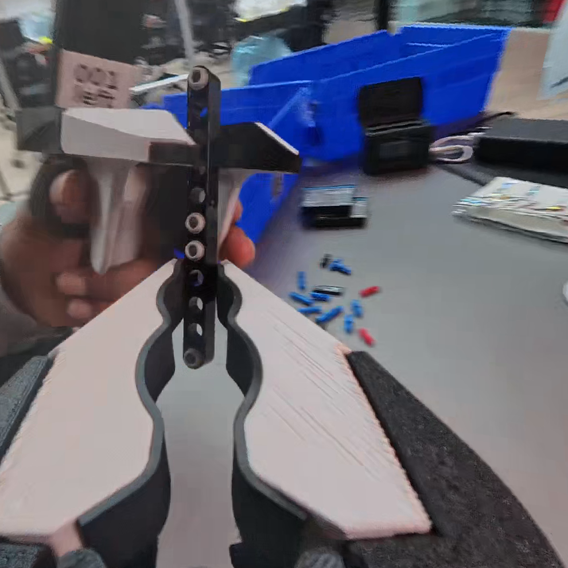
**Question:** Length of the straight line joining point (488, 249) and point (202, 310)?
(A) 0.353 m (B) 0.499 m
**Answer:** A

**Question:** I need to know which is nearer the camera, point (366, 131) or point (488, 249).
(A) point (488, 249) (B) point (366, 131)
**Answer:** A

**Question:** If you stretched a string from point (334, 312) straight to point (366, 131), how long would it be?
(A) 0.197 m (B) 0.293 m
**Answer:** B

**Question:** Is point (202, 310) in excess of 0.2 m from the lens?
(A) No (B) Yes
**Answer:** A

